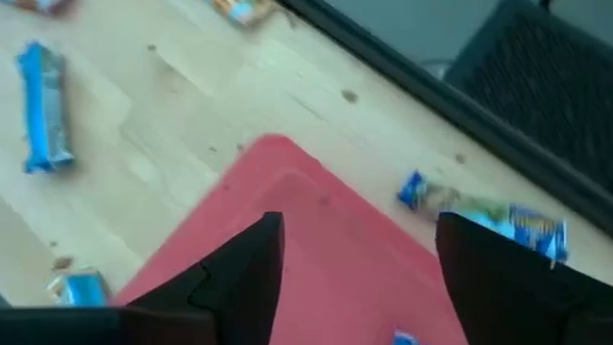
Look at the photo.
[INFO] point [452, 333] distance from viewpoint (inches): 11.4
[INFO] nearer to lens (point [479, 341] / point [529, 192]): point [479, 341]
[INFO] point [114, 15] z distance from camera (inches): 15.5
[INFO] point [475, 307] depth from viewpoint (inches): 3.3
